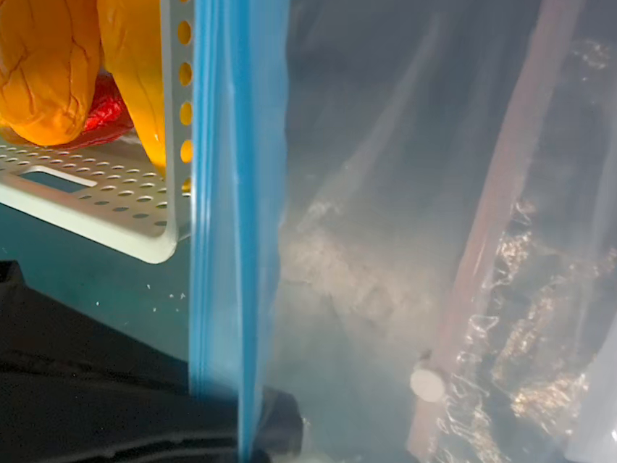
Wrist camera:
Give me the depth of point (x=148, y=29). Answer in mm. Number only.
194

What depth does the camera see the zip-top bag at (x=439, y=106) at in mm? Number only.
209

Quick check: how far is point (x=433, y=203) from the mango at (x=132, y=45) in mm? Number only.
144

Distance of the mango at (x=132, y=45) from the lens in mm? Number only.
197

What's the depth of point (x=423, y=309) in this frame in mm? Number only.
235

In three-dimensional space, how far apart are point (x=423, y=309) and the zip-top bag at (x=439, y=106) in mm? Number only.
85

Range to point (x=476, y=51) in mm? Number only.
197

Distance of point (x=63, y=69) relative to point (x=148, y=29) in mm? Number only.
57

